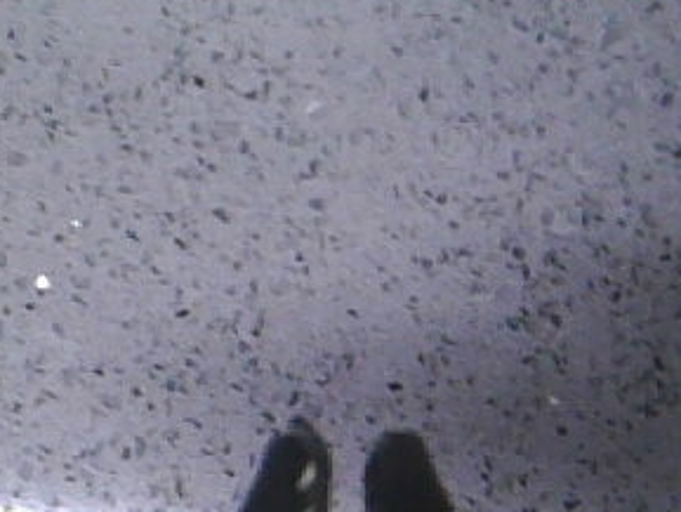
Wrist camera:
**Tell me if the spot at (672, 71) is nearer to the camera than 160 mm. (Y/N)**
N

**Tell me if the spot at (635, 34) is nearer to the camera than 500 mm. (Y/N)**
Y

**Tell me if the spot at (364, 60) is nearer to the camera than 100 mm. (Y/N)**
N

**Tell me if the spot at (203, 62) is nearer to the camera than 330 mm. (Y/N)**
Y

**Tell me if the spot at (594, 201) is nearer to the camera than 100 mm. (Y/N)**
N

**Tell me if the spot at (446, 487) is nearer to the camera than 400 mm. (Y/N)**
Y

